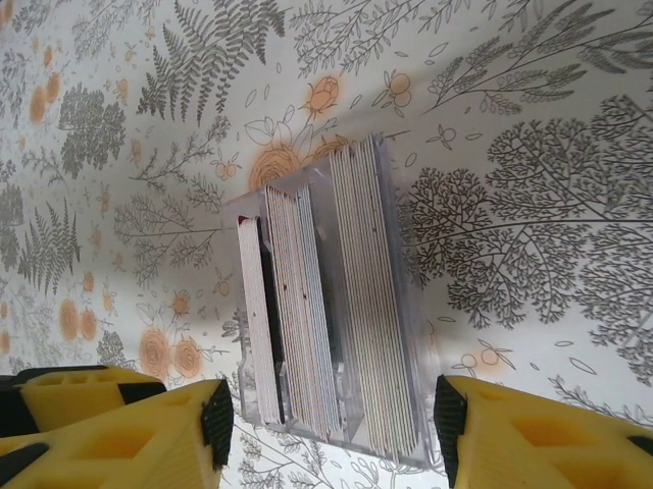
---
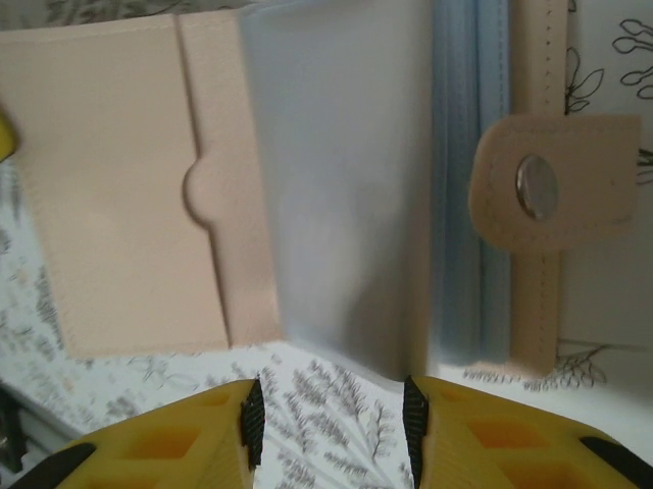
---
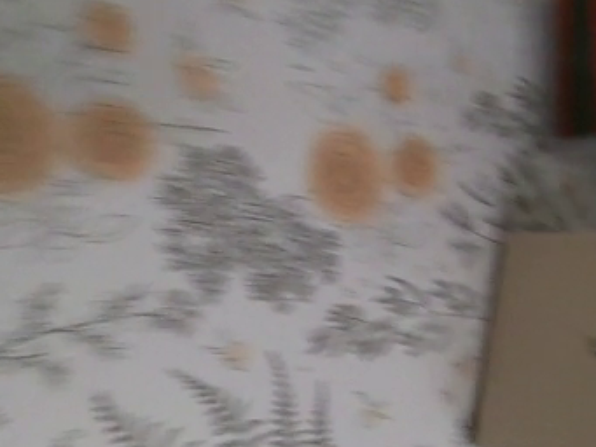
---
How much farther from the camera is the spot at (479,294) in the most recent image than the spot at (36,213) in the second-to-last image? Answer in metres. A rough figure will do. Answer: 0.22 m.
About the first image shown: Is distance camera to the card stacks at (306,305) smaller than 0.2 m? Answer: Yes.
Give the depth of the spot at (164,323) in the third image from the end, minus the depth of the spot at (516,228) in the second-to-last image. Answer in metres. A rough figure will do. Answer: 0.21 m.
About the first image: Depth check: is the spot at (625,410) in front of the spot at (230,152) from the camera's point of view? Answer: Yes.
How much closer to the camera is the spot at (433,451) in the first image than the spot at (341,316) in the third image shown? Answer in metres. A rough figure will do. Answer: 0.11 m.
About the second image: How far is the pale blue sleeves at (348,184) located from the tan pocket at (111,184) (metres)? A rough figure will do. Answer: 0.07 m.
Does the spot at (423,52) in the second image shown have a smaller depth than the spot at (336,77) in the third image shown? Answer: Yes.
